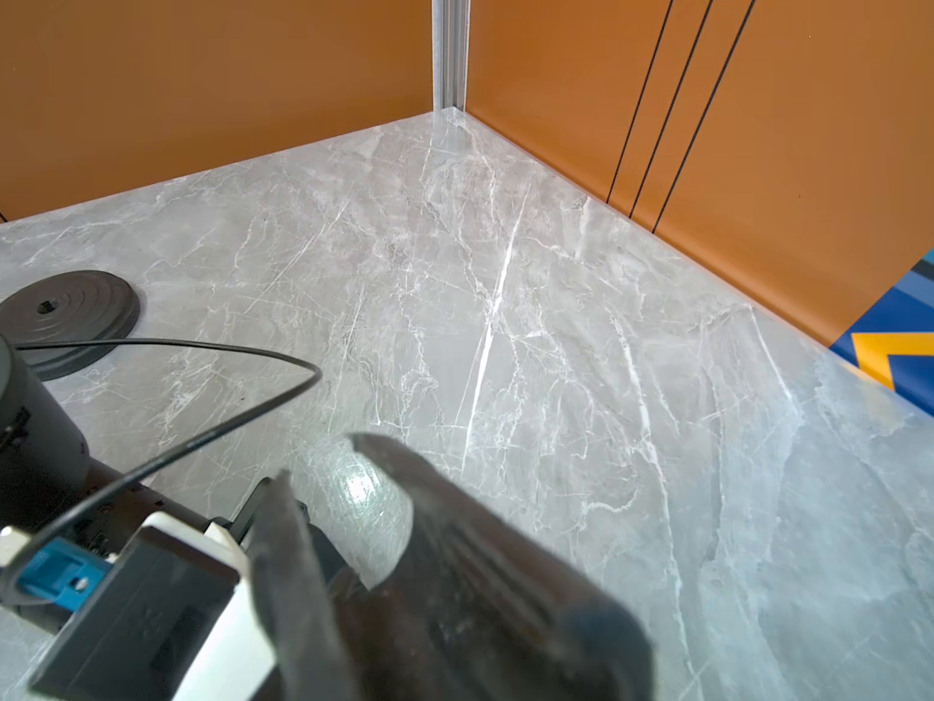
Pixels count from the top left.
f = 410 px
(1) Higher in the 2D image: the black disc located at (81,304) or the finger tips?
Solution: In the 2D image, the black disc located at (81,304) appears higher than the finger tips.
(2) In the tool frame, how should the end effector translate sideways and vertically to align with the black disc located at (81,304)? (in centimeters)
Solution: Move the gripper 31.5cm left and 3.0cm down.
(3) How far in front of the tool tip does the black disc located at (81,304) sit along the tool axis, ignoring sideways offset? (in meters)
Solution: Roughly 0.261m.
